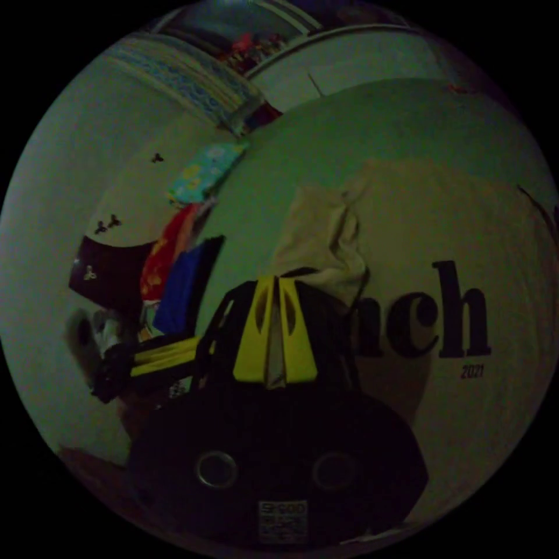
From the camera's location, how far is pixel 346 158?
1.022 feet

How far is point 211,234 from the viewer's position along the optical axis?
2.041 feet

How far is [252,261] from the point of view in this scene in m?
0.373

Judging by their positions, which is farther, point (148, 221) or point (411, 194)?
point (148, 221)

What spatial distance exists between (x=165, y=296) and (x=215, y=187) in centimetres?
68.8

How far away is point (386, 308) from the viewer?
17.7cm

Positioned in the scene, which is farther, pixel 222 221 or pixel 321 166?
pixel 222 221

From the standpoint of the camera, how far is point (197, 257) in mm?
470

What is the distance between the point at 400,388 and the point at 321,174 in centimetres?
44.3

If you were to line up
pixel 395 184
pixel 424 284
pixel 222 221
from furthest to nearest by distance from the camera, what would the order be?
pixel 222 221, pixel 395 184, pixel 424 284

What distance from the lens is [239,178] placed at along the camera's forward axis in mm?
701

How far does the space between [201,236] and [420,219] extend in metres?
0.794

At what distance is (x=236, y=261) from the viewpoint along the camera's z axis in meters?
0.412

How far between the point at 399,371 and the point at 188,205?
1.159 metres

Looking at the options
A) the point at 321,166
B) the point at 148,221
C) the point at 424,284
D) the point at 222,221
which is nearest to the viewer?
the point at 424,284

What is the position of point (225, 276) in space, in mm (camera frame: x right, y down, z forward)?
(-143, -20, 418)

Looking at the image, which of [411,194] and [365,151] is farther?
[365,151]

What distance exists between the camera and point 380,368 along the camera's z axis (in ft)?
0.510

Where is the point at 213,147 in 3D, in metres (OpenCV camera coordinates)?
(-0.477, -0.990, 0.885)

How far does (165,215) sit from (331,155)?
115.1cm

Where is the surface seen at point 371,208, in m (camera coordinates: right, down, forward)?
(0.152, -0.127, 0.233)

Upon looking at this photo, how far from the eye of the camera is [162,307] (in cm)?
53.6

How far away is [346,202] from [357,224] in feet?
0.202
